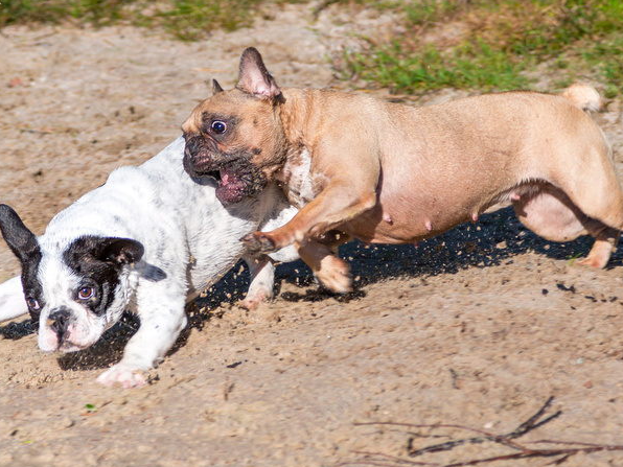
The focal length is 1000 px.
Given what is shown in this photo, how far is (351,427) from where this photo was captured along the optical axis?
4.07 metres

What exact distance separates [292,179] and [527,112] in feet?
4.22

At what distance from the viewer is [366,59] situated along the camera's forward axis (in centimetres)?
828

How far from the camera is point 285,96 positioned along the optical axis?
5034mm

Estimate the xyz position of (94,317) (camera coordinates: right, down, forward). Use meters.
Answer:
(-1.01, 0.39, 4.64)

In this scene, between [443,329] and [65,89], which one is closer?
[443,329]

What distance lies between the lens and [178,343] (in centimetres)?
514

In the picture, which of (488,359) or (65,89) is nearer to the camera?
(488,359)

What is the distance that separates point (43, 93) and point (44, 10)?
1362 mm

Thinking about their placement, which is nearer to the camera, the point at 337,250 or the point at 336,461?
the point at 336,461

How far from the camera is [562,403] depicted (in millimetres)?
4102

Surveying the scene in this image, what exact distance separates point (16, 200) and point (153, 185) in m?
2.05

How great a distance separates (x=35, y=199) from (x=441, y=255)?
110 inches

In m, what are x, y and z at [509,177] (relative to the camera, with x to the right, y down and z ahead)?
(1.03, -0.29, 5.25)

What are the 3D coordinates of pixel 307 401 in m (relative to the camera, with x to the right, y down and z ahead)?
(-0.02, 0.72, 4.30)

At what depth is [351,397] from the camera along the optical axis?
4288 mm

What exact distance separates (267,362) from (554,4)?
4.93m

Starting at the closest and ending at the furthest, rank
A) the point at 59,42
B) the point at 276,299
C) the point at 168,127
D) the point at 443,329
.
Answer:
the point at 443,329
the point at 276,299
the point at 168,127
the point at 59,42

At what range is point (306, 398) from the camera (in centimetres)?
432

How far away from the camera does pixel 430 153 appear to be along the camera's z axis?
16.7ft

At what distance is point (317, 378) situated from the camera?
14.7 ft

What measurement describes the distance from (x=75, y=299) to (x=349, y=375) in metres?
1.30

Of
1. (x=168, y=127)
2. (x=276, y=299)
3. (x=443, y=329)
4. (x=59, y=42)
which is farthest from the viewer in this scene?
(x=59, y=42)
